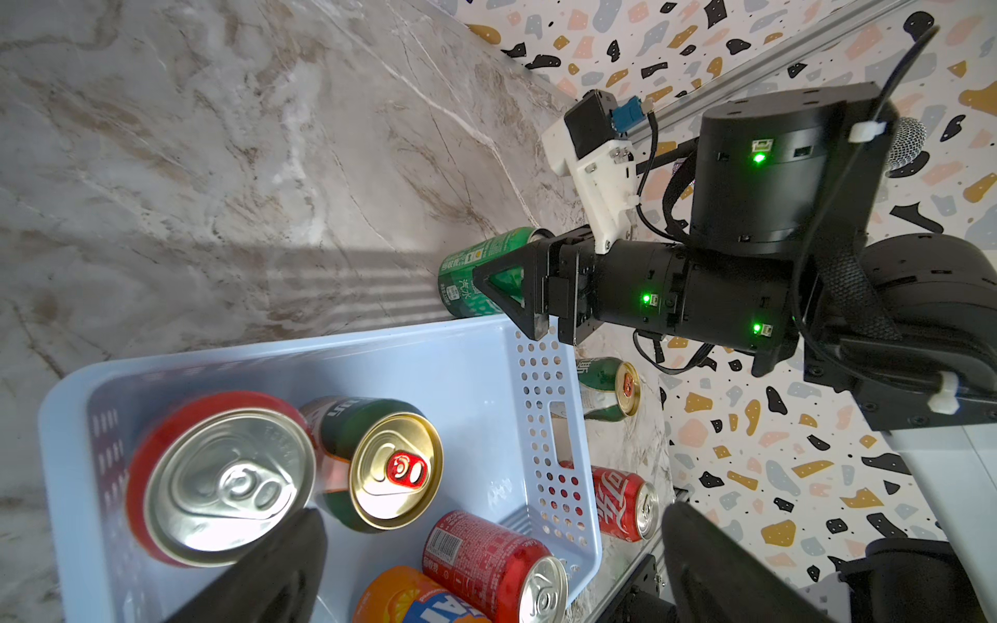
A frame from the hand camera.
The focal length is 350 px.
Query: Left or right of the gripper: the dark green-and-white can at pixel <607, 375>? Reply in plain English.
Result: It's right for the dark green-and-white can at pixel <607, 375>.
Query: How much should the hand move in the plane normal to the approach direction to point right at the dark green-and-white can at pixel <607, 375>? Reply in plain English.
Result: Aligning the claw with the dark green-and-white can at pixel <607, 375> in the gripper's frame takes 4.6 inches to the right and 4.5 inches down.
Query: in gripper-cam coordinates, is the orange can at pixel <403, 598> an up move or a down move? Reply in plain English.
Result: Down, in its own frame.
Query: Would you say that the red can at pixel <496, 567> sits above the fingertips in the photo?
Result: No.
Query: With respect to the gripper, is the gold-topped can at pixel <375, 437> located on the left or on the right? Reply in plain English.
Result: Left, that's it.
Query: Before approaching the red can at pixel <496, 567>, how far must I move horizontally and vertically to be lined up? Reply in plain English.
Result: Move 0.1 inches to the right and 6.6 inches down.
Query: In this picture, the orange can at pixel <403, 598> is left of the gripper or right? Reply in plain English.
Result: Easy: left.
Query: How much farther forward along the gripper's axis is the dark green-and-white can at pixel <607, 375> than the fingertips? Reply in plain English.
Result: The dark green-and-white can at pixel <607, 375>: 9.1 inches.
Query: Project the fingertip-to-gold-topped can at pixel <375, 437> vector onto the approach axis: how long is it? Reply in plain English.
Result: 2.8 inches or so.
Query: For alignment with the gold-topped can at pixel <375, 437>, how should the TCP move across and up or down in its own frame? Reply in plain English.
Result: Aligning the claw with the gold-topped can at pixel <375, 437> in the end effector's frame takes 2.3 inches to the left and 1.5 inches down.
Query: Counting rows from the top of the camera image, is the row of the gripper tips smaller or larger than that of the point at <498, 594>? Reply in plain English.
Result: The row number is smaller for the gripper tips.
